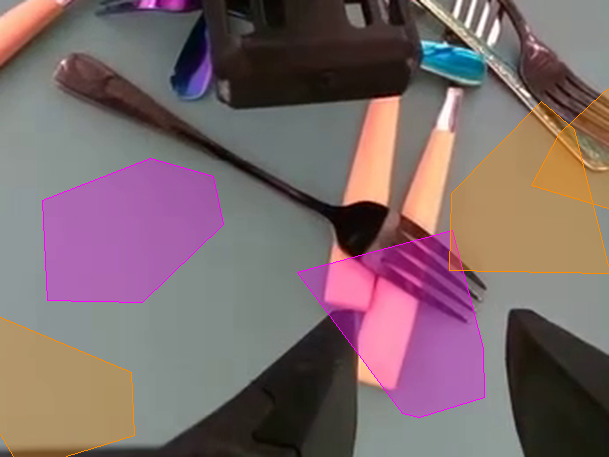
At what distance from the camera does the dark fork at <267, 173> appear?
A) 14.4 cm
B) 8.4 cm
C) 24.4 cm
C

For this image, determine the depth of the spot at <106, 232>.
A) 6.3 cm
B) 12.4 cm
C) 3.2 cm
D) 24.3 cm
D

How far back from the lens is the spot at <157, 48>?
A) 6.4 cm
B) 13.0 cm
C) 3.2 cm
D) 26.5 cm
D

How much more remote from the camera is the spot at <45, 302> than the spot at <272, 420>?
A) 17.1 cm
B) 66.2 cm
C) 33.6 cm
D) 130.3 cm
A

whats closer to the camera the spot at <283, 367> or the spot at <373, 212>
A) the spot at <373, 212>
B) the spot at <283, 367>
B

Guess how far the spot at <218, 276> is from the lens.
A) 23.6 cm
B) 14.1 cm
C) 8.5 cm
A

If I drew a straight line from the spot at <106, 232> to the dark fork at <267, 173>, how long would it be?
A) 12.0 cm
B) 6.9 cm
B

